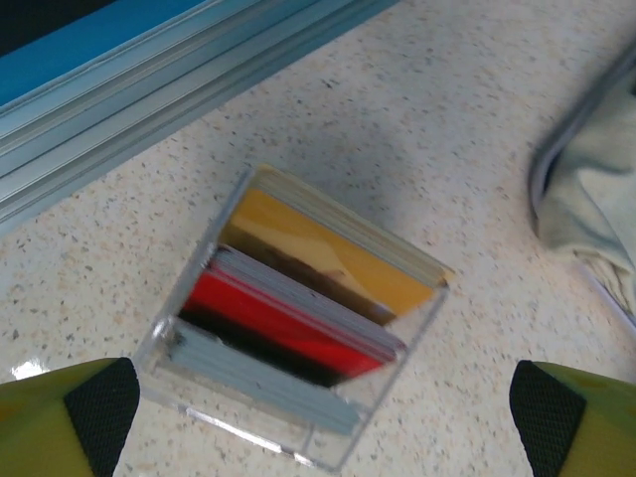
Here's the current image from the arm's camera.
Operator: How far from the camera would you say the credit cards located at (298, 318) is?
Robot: 5.9 in
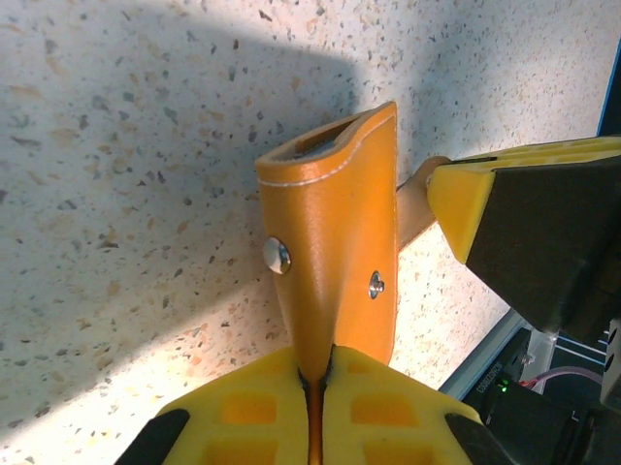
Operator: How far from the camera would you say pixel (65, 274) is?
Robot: 3.1 in
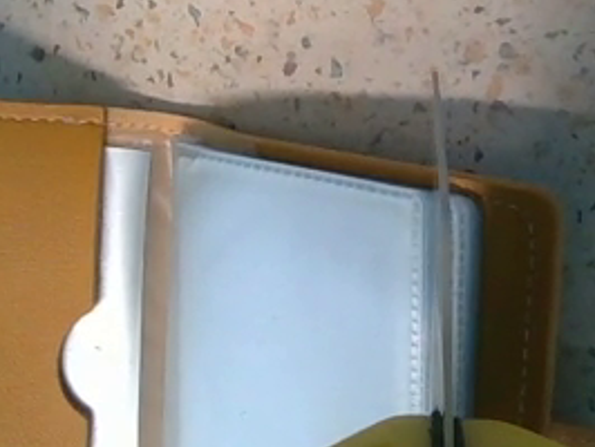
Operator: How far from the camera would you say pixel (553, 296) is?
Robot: 5.5 in
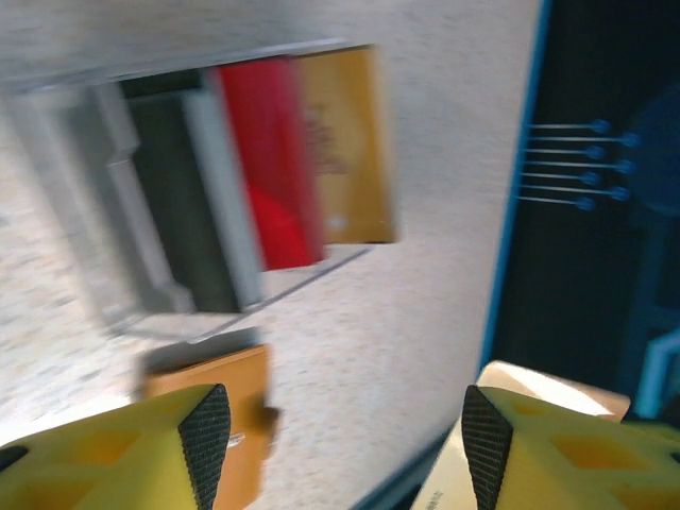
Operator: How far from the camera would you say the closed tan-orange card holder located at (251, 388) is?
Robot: 9.4 in
